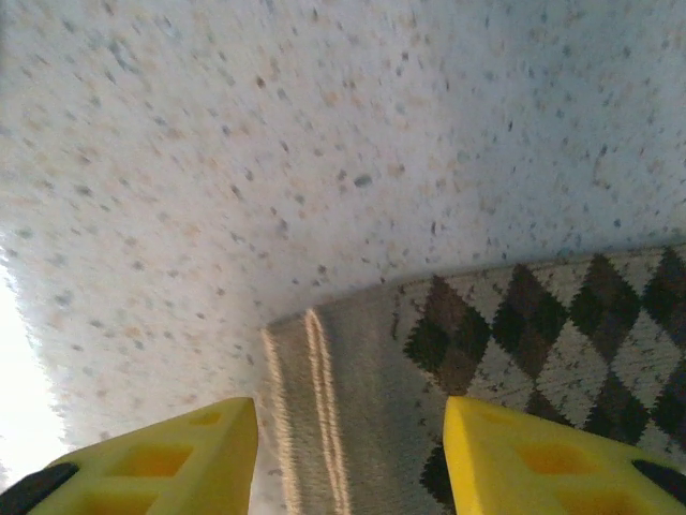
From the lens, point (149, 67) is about 11.6cm away.
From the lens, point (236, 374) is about 12.1cm away.
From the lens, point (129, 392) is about 11.5cm away.
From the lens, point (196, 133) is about 11.8cm away.
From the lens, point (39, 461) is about 11.1cm away.
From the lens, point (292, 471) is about 12.3cm away.
